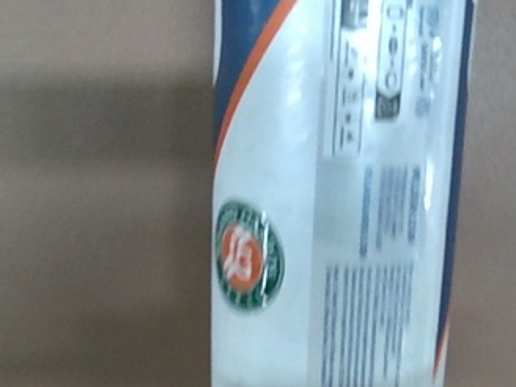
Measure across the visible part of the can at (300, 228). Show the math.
Real span ≈ 6.7 cm
Endpoints: (213, 228), (455, 230)
Span in the image = √((455 - 213)² + (230 - 228)²) = 242 px
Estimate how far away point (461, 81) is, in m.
0.16
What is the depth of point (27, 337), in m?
0.24
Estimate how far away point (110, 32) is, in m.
0.22
